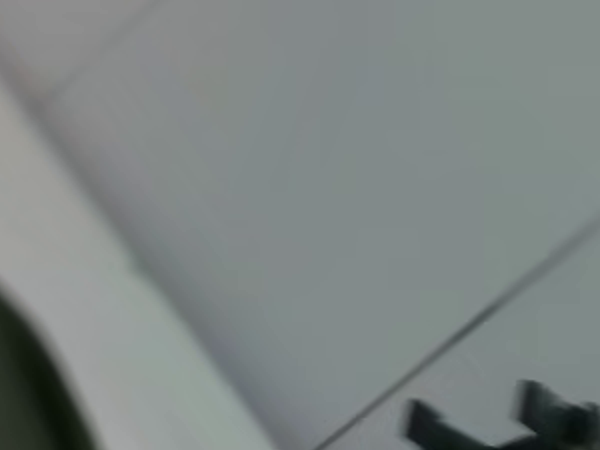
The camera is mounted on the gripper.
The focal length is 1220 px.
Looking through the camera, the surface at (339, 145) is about 97.5 cm away.
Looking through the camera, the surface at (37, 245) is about 80.7 cm away.
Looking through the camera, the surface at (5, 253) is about 74.5 cm away.
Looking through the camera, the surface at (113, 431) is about 67.9 cm away.
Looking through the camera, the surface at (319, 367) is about 95.3 cm away.
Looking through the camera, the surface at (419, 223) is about 94.7 cm away.
